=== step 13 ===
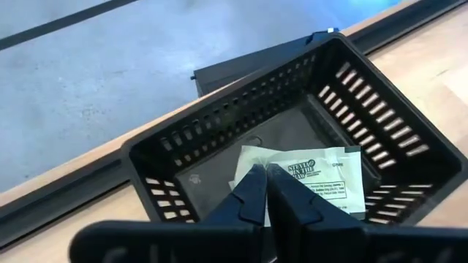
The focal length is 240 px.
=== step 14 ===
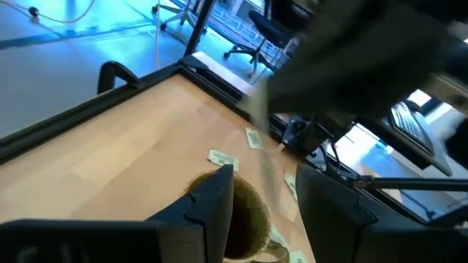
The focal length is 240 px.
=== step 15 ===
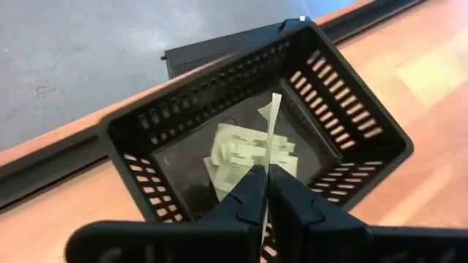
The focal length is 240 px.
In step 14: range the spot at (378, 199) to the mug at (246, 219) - 46.0cm
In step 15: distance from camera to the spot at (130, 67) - 108.3cm
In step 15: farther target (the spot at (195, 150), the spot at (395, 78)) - The spot at (395, 78)
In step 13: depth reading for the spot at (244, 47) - 127.7cm
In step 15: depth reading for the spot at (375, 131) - 16.4cm
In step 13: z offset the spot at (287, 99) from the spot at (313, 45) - 2.8cm
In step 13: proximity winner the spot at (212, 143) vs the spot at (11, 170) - The spot at (212, 143)
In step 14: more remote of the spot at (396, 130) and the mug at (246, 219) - The spot at (396, 130)
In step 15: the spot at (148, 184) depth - 13.3cm
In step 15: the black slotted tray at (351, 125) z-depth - 17.5cm
